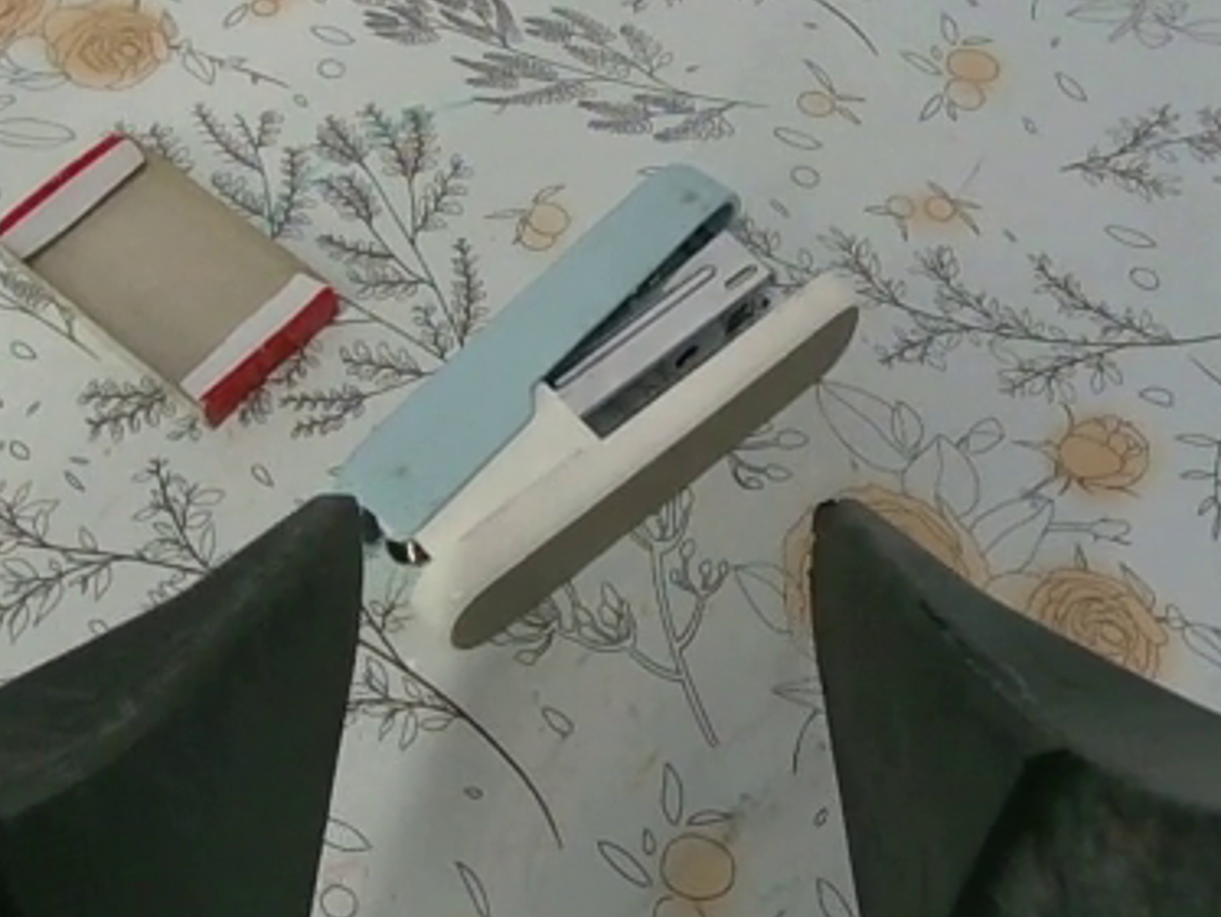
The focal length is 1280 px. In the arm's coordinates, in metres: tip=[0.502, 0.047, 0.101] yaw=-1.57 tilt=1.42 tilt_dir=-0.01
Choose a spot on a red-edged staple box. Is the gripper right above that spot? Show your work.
Red-edged staple box: pixel (168, 279)
Where the gripper would land: (573, 752)
Gap right in the image ≈ -0.089 m
Gap up in the image ≈ 0.099 m
Image right, in the arm's axes = (cos(yaw), sin(yaw)) = (cos(-1.57), sin(-1.57)) = (0.001, -1.000)
Image up, in the arm's axes = (-sin(yaw), cos(yaw)) = (1.000, 0.001)
Move = gap right * image right + gap up * image up = -0.089 * (0.001, -1.000) + 0.099 * (1.000, 0.001) = (0.099, 0.089) m
Goal = tip + move = (0.502, 0.047) + (0.099, 0.089) = (0.601, 0.136) m
Distance to move = sqrt(0.099^2 + 0.089^2) = 0.133 m
Lined up (within 0.02 m)? 0.133 >= 0.02, so no
